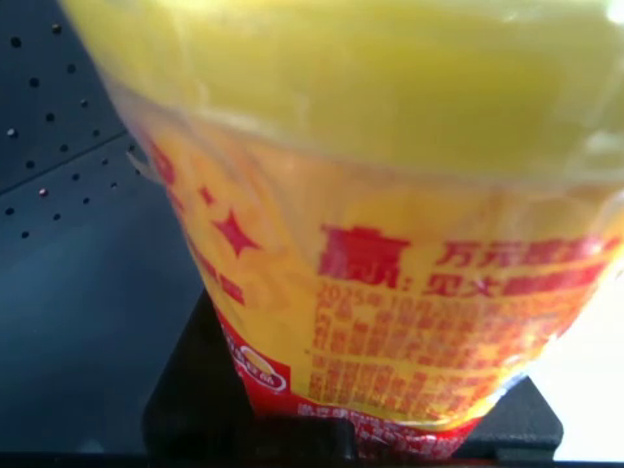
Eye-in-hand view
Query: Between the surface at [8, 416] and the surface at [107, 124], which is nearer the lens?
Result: surface at [8, 416]
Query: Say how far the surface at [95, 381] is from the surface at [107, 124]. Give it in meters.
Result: 0.181
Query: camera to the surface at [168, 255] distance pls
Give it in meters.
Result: 0.317
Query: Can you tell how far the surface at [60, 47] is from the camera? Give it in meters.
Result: 0.254
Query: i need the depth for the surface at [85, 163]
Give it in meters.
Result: 0.304
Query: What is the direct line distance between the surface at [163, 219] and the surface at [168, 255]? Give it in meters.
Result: 0.039
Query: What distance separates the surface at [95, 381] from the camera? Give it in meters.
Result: 0.242
